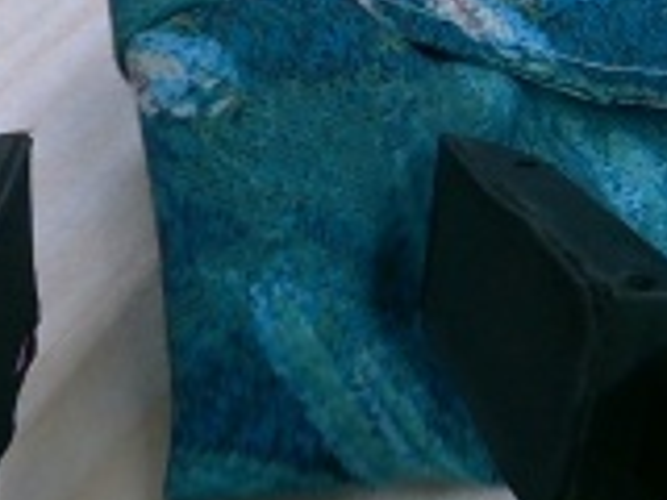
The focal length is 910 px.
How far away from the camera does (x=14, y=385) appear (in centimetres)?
9.0

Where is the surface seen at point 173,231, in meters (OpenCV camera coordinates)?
(-0.017, -0.002, 0.093)

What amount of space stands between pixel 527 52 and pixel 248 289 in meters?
0.04

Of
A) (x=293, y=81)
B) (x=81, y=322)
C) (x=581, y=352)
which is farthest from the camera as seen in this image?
(x=81, y=322)

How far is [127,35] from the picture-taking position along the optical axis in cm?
9.4

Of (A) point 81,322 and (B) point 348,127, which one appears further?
(A) point 81,322

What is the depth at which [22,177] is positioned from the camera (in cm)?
9.3

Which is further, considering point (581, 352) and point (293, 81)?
point (293, 81)

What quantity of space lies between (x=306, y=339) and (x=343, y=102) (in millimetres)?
26

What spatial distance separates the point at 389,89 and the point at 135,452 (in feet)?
0.18

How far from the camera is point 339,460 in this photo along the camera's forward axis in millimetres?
96

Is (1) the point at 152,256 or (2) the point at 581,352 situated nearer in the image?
(2) the point at 581,352

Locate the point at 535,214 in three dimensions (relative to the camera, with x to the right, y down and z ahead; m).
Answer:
(0.017, -0.003, 0.086)

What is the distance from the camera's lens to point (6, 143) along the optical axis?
3.74 inches

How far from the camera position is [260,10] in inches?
3.90

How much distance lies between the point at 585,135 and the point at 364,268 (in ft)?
0.10

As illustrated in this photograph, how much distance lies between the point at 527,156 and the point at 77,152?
65mm

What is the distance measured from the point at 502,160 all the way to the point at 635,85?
0.03m

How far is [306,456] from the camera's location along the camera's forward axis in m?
0.10

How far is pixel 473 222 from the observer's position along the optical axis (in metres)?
0.09

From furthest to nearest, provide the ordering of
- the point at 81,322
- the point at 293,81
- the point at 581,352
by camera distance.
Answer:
the point at 81,322 > the point at 293,81 > the point at 581,352

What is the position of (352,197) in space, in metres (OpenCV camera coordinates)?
(0.002, -0.006, 0.098)

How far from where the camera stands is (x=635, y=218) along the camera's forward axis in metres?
0.11
